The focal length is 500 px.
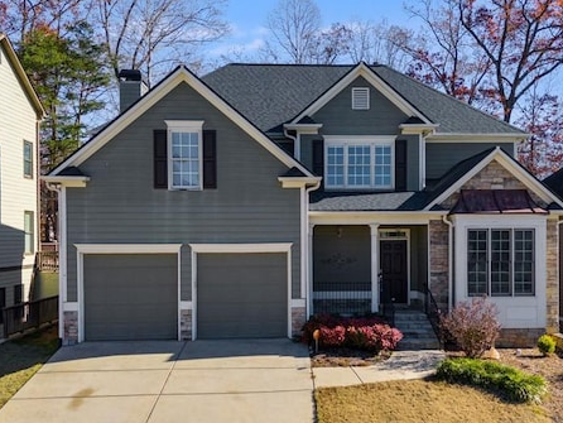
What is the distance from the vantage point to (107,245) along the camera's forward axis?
12.7 meters

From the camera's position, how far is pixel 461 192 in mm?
13200

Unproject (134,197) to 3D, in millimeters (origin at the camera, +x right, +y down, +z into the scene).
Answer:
(-3673, -331, 12771)

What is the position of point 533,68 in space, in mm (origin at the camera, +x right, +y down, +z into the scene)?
(14242, -8044, 27899)

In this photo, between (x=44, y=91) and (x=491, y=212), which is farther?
(x=44, y=91)

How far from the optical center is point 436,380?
950cm

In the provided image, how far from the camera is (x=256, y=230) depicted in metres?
12.8

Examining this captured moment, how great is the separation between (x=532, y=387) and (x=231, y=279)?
7364 millimetres

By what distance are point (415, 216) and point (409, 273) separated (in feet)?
8.93

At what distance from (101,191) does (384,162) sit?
8.17 metres

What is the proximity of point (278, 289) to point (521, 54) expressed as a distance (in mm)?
23079

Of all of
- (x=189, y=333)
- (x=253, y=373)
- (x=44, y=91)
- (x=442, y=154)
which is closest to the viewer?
(x=253, y=373)

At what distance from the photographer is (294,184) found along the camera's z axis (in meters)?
12.8

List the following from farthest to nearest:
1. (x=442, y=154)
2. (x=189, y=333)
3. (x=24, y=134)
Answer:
(x=24, y=134)
(x=442, y=154)
(x=189, y=333)

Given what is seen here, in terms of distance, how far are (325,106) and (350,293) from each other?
5755mm

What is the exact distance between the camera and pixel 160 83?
12.6 metres

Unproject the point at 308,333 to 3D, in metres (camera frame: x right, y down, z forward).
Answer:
(0.68, 3.03, 12.14)

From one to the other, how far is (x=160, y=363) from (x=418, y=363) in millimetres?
5737

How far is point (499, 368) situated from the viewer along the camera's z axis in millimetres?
9492

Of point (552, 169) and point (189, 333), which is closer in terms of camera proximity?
point (189, 333)

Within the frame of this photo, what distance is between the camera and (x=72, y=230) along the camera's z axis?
1270cm

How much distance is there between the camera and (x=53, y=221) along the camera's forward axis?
31.8 m

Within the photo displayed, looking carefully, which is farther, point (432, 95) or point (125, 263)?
point (432, 95)
